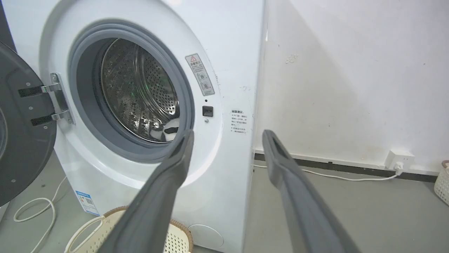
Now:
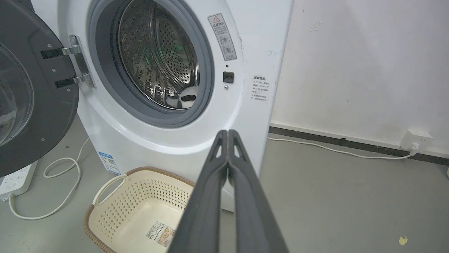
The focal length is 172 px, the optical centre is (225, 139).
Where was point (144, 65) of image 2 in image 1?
[128, 98]
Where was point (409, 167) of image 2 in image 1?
[398, 187]
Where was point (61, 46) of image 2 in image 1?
[41, 84]
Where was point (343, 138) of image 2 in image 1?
[330, 162]
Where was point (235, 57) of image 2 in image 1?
[213, 92]
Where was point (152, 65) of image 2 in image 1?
[137, 98]
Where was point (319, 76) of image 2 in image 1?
[299, 104]
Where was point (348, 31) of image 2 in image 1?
[321, 63]
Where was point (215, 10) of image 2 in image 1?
[192, 51]
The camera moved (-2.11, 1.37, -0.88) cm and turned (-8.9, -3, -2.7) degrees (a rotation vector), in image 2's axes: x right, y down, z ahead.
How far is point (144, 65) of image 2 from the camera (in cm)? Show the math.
Match in image 1: (128, 98)
Lens distortion: small
Without the rotation = (128, 98) rotated by (8.9, 3, 2.7) degrees = (138, 66)
Parallax in x = 138 - 144 = -6 px, too small to triangulate
Estimated depth ≈ 62.1 cm
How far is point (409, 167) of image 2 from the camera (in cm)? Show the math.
Match in image 1: (398, 187)
Lens distortion: too large to triangulate
Estimated depth ≈ 83.1 cm
